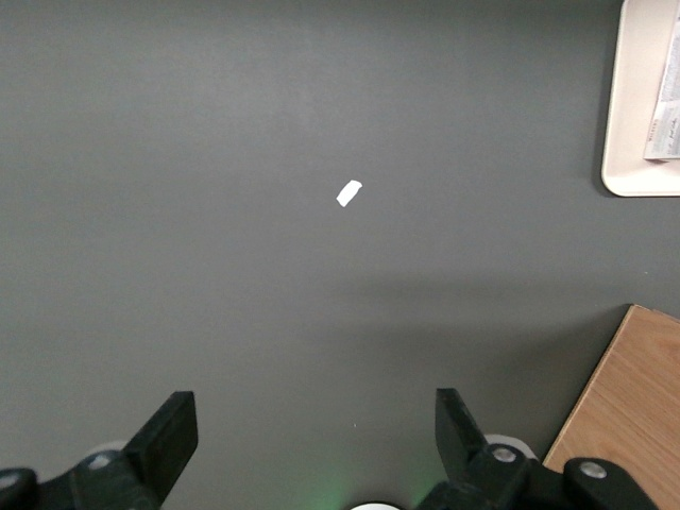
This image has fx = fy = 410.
1. Tell me if the spot at pixel x=122, y=350 is beyond 1000 millimetres from the camera.
A) Yes
B) No
B
2. How far is the spot at pixel x=506, y=64 from me, looking through this camera?
A) 1122 millimetres
B) 538 millimetres
C) 258 millimetres
D) 124 millimetres
B
3. How much distance separates the camera from the spot at pixel x=186, y=381?
A) 658 millimetres
B) 340 millimetres
A
4. Depth of the spot at pixel x=175, y=352 from the viewer?
A) 647 millimetres
B) 1417 millimetres
A
